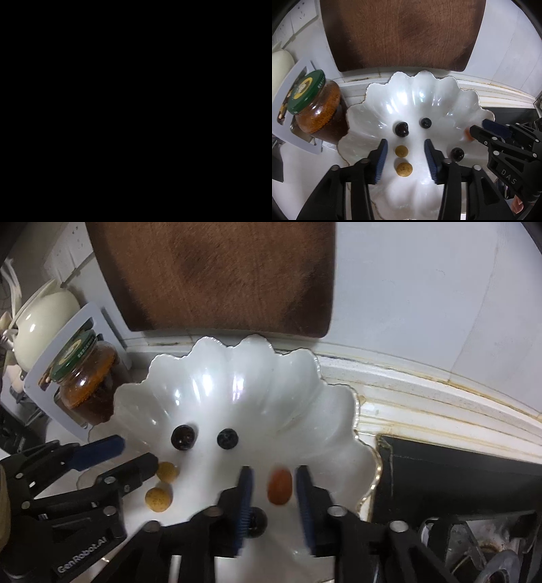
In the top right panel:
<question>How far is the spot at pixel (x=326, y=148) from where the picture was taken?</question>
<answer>Looks like 18.7 centimeters.</answer>
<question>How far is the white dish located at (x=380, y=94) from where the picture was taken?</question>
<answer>Looks like 19.6 centimeters.</answer>
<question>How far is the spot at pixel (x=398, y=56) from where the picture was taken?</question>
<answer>Looks like 16.1 centimeters.</answer>
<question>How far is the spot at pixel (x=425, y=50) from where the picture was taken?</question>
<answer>Looks like 14.9 centimeters.</answer>
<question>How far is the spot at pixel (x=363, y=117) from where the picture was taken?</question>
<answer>Looks like 17.5 centimeters.</answer>
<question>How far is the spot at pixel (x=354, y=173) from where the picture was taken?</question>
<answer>Looks like 6.0 centimeters.</answer>
